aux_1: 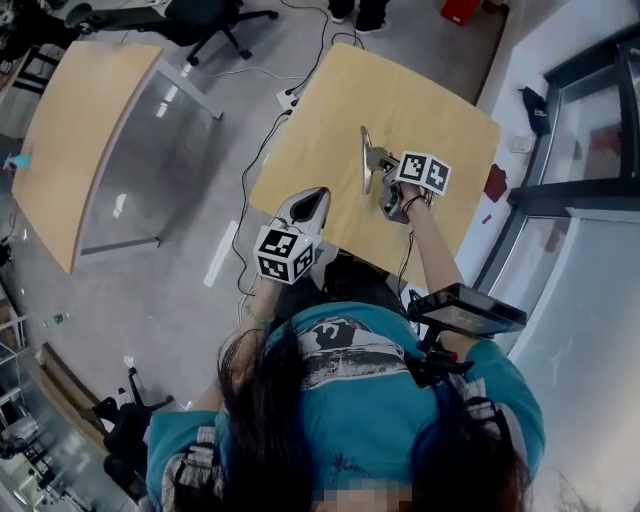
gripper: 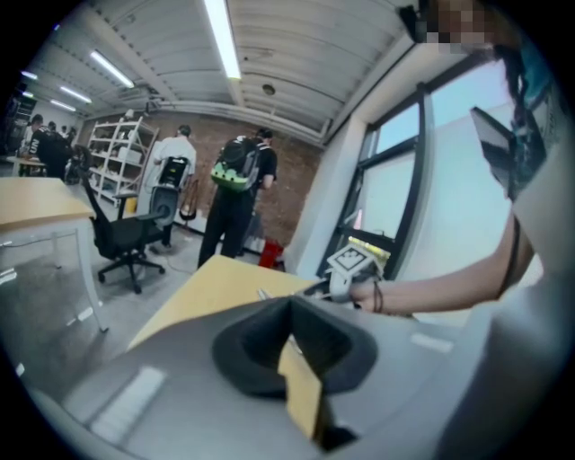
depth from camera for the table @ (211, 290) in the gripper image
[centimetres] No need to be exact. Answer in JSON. {"estimate_cm": 35}
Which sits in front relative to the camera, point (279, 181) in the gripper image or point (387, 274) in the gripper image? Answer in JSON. {"estimate": "point (387, 274) in the gripper image"}
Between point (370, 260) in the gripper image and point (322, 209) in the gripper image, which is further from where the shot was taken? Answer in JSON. {"estimate": "point (322, 209) in the gripper image"}
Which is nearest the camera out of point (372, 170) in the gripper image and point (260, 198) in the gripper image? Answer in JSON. {"estimate": "point (372, 170) in the gripper image"}
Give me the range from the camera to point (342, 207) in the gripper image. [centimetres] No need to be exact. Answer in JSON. {"estimate_cm": 164}
